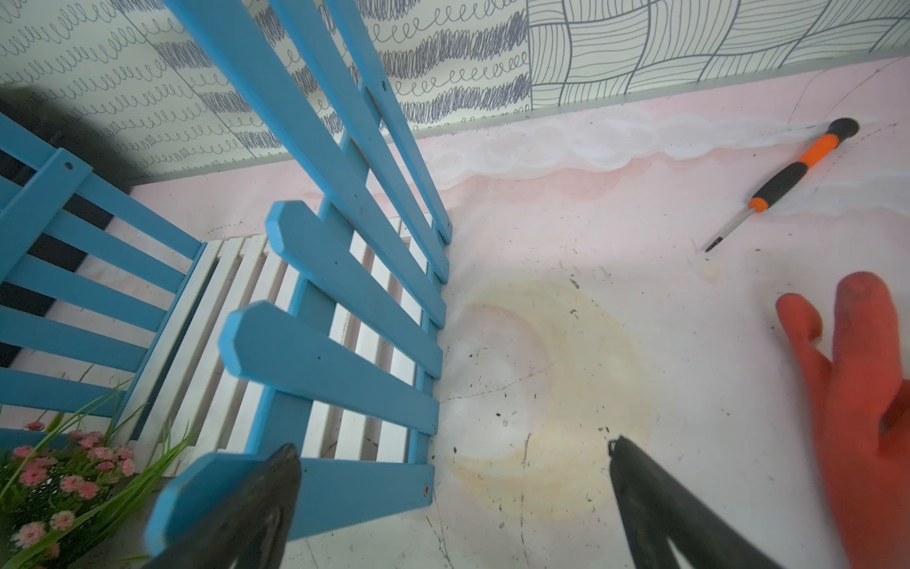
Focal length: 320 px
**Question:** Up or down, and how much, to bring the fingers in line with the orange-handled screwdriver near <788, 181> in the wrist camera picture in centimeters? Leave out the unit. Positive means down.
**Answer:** -4.4

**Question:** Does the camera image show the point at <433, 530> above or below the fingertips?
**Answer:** below

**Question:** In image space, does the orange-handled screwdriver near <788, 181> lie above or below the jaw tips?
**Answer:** above

